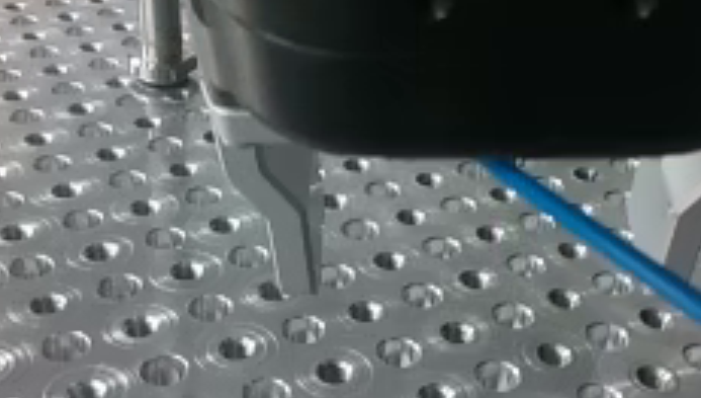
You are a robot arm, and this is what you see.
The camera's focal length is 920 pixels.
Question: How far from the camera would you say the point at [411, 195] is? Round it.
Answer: 23 cm

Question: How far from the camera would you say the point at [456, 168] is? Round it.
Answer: 25 cm

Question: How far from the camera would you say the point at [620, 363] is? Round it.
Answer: 18 cm

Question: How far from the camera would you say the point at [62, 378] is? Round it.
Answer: 17 cm

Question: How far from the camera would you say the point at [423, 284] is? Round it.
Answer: 20 cm

